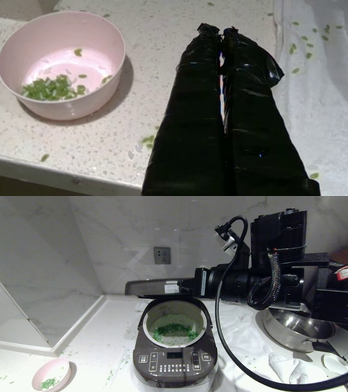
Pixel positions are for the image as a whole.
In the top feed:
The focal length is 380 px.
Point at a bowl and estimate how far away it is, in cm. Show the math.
Location: (64, 51)
Endpoints: (23, 104), (107, 20)
Apparent size = sqrt((107 - 23)^2 + (104 - 20)^2) = 119 px
True size: about 11.8 cm
Depth = focal length * true size / apparent size = 380 * 11.8 / 119 = 37.7 cm
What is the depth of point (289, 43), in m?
0.428
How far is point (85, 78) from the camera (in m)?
0.396
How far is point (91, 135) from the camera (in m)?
0.352
